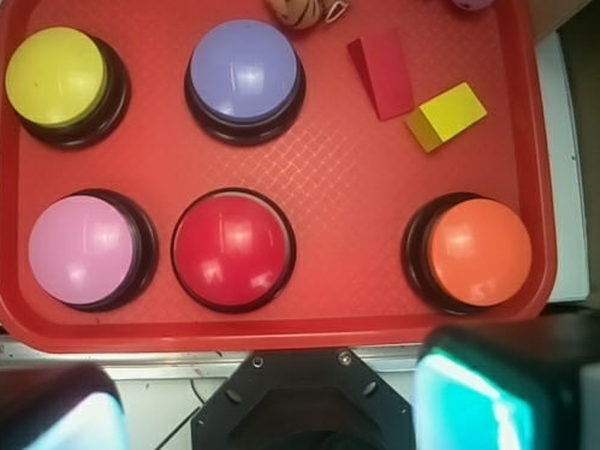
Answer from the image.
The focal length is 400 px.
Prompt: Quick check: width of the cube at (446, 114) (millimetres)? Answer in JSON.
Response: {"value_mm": 30}

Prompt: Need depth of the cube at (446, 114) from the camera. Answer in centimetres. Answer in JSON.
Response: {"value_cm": 27.8}

